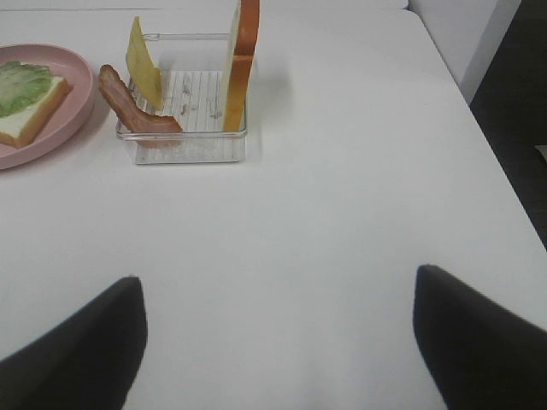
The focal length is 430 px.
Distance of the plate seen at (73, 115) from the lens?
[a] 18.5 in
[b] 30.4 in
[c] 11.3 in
[a] 18.5 in
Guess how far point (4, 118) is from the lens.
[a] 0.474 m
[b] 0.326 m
[a] 0.474 m
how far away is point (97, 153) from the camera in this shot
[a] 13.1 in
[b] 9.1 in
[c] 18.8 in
[c] 18.8 in
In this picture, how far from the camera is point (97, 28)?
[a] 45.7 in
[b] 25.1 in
[b] 25.1 in
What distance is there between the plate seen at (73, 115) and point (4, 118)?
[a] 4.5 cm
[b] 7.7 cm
[b] 7.7 cm
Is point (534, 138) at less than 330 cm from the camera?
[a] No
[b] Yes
[b] Yes
